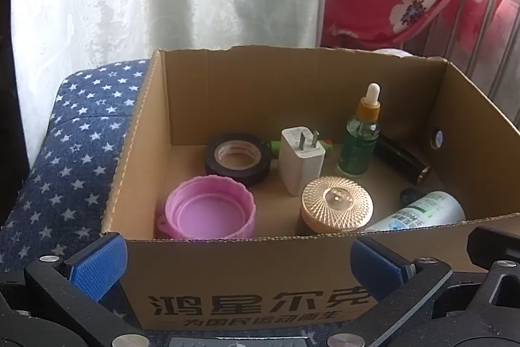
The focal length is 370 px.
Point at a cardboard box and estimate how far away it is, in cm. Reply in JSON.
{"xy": [276, 278], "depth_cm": 19.5}
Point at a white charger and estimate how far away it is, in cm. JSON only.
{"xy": [300, 156], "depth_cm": 33.0}
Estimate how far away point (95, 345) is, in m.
0.06
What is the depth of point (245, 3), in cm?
106.3
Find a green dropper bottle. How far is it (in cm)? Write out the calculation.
Position in the image: (363, 129)
Edge pixels: (346, 126), (379, 133)
Size in pixels = sqrt((379 - 346)^2 + (133 - 126)^2) = 34 px
Physical size ≈ 3.4 cm
Depth = focal length * physical size / size in pixels = 370 * 3.4 / 34 = 37.0 cm
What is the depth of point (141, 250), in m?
0.17
